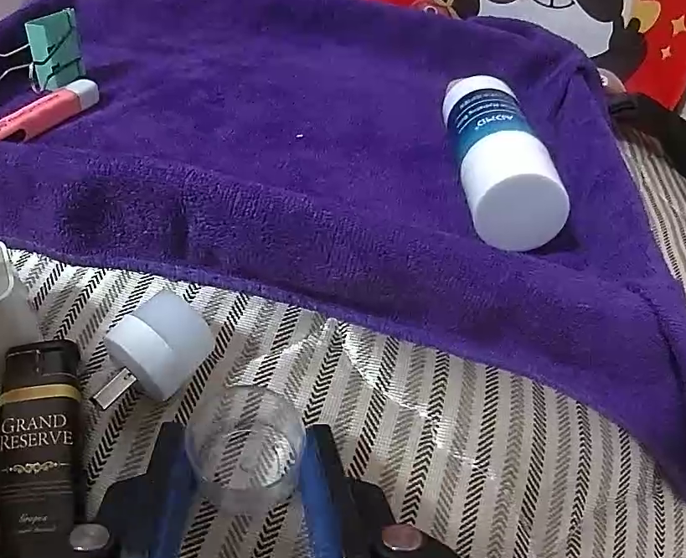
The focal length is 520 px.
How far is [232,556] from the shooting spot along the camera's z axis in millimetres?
104

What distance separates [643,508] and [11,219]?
0.222m

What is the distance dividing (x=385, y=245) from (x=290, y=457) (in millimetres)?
58

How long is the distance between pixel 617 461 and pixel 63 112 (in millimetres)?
259

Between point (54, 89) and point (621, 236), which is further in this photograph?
point (54, 89)

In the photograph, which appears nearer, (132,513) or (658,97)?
(132,513)

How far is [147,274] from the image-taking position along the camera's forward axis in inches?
6.13

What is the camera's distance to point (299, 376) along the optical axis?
0.460ft

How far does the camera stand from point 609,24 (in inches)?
10.39

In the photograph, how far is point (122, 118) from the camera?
21.2 centimetres

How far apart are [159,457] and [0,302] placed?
62mm

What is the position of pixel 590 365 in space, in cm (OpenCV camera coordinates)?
(7.3, 2.4, 13.7)

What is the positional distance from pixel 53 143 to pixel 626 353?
23.1 cm

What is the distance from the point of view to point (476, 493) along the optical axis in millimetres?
123

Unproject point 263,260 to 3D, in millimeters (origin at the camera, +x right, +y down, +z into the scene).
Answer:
(-22, -5, 141)

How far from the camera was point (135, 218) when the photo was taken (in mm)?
141

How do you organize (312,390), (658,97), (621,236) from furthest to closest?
(658,97) > (621,236) > (312,390)

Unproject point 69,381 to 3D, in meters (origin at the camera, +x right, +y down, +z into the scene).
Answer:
(-0.071, 0.027, 0.119)

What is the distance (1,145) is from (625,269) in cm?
20.9

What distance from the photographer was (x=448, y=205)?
0.640ft

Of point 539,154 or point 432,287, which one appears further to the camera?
point 539,154

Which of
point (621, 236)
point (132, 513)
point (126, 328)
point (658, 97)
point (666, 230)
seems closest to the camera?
point (132, 513)

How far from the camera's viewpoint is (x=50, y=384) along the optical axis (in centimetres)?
11.5
